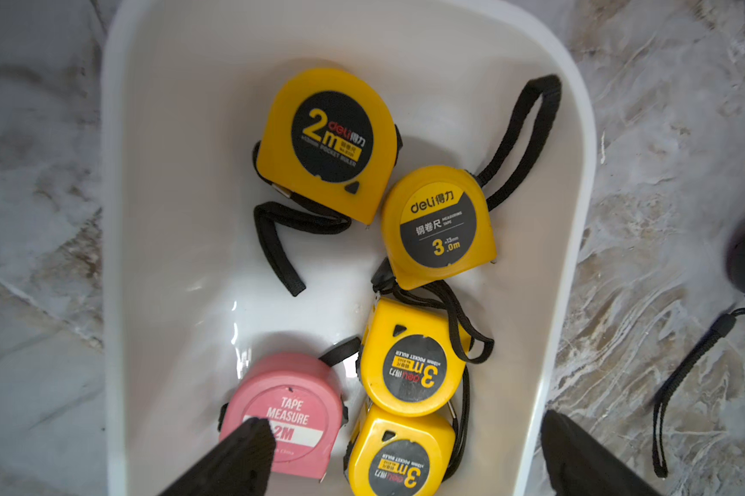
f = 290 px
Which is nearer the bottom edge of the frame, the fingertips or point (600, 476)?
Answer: Point (600, 476) is closer to the bottom edge than the fingertips.
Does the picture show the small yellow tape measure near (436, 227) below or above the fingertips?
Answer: In the picture, the small yellow tape measure near (436, 227) is above the fingertips.
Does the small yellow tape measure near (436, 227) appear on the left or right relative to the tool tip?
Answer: Right.
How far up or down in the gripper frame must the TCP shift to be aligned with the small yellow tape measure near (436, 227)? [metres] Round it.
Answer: About 0.04 meters up.
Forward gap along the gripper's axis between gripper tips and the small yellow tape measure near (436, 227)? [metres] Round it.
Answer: About 0.07 meters along the axis.
